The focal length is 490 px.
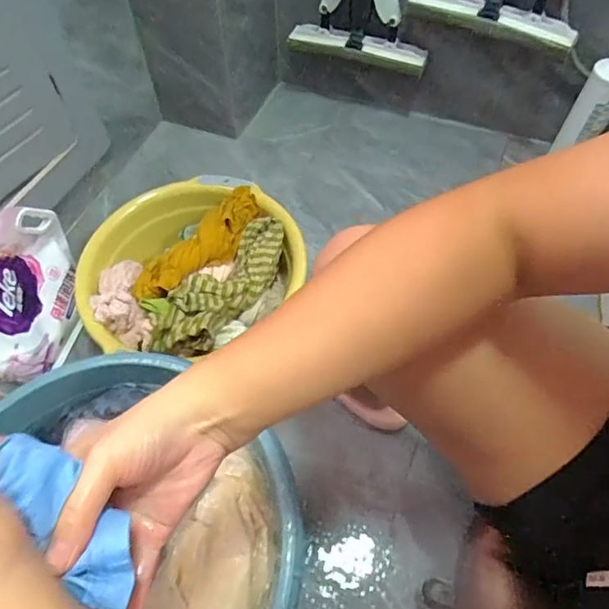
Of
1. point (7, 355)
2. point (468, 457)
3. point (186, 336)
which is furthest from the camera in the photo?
point (7, 355)

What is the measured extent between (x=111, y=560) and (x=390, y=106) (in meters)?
1.225

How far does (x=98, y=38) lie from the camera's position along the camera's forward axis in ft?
3.181

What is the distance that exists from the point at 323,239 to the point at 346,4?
520 millimetres

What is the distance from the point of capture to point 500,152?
1175mm

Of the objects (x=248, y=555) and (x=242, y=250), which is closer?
(x=248, y=555)

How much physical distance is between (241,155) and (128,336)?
22.14 inches

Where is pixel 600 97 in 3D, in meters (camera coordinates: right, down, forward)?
(0.575, -0.403, 0.967)

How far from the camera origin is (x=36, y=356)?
32.08 inches

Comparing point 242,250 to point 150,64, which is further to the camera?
point 150,64

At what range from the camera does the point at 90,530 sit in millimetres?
255

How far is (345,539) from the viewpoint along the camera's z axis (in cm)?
71.2

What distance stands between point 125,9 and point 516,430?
1.017 m

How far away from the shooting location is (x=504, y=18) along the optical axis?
0.929 metres

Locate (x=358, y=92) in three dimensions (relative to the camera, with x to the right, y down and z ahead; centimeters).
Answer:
(13.8, -54.0, 124.0)

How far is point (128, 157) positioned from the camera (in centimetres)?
108.9

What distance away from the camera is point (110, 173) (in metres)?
1.070

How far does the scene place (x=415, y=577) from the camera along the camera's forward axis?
0.695m

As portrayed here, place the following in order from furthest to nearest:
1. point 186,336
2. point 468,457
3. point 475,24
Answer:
point 475,24, point 186,336, point 468,457

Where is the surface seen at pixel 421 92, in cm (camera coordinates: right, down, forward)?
(27.8, -50.6, 117.2)

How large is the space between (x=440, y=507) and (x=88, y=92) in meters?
0.962

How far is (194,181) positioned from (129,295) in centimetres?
25.4

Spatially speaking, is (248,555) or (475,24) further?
(475,24)
